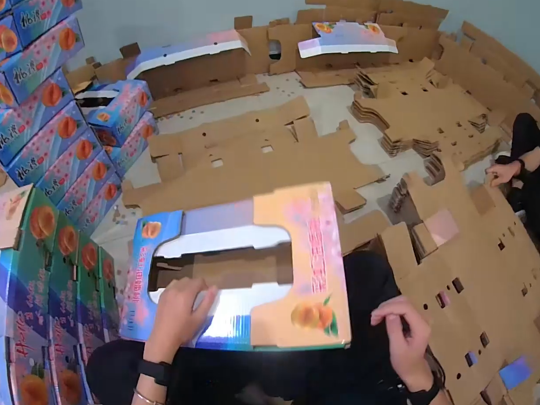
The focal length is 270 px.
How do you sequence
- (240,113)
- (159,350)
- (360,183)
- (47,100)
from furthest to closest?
(240,113) → (360,183) → (47,100) → (159,350)

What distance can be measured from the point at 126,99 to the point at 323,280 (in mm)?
823

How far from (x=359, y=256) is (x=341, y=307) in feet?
1.215

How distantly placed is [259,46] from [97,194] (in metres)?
0.905

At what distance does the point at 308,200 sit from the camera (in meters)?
0.418

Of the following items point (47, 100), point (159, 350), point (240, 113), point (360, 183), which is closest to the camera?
point (159, 350)

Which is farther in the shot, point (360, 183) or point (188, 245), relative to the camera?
point (360, 183)

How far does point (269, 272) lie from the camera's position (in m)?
0.475

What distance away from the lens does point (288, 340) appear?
1.035 feet

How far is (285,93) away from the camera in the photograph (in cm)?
110.0

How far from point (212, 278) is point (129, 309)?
0.175m

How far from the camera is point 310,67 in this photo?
1.198 metres

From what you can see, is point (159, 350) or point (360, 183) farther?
point (360, 183)

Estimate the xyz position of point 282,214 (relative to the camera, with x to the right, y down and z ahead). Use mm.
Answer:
(20, 19, 421)

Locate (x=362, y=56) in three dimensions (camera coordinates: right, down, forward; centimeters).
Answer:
(52.6, -81.9, 129.3)

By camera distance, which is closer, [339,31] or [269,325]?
[269,325]

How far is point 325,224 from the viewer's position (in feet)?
1.286

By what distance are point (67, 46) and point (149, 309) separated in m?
0.603

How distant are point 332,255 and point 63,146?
26.02 inches

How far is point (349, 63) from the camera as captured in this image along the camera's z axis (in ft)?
4.150

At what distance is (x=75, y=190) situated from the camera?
1.970 ft

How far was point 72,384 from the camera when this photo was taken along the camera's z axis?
296mm

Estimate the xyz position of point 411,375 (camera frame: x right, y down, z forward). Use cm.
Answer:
(18.4, 22.3, 26.0)
